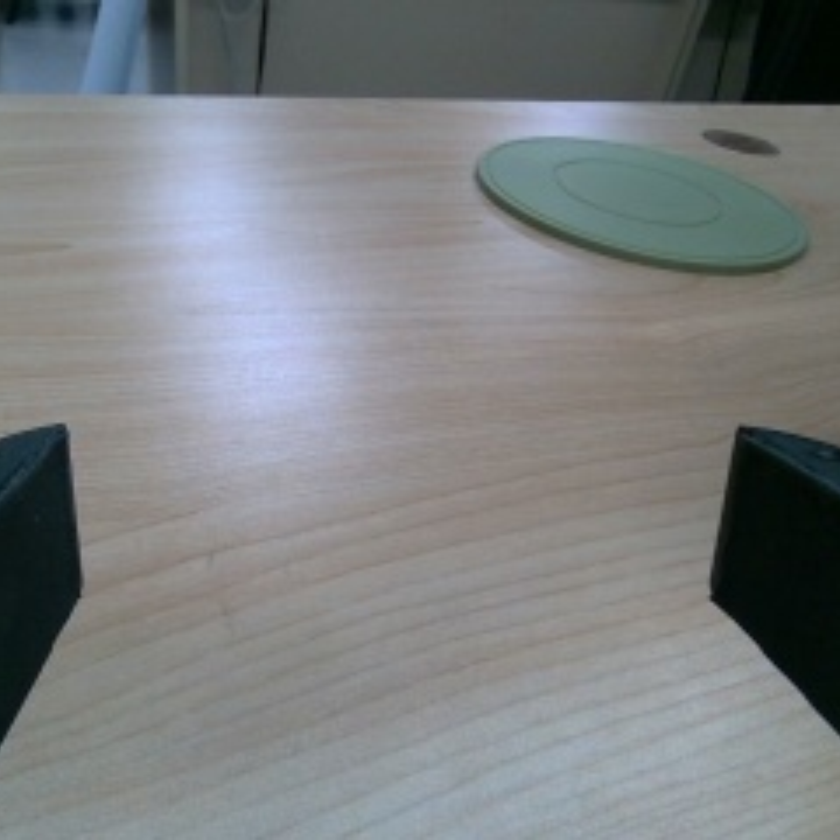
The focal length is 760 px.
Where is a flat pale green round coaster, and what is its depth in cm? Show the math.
Location: (642, 201)
Opposite edges: (477, 163), (807, 245)
Apparent span = √((807 - 477)² + (245 - 163)²) = 340 px
Physical span ≈ 15.9 cm
Distance from the camera = focal length · physical span / apparent span = 760 · 15.9 / 340 = 35.5 cm
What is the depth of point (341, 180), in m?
0.364
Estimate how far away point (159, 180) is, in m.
0.342
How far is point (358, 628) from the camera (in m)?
0.163
